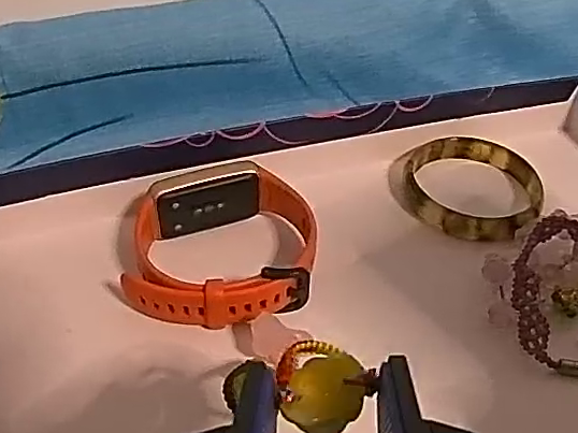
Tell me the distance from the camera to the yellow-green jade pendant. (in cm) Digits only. 12.4
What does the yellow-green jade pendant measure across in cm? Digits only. 1.9
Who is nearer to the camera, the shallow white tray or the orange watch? shallow white tray
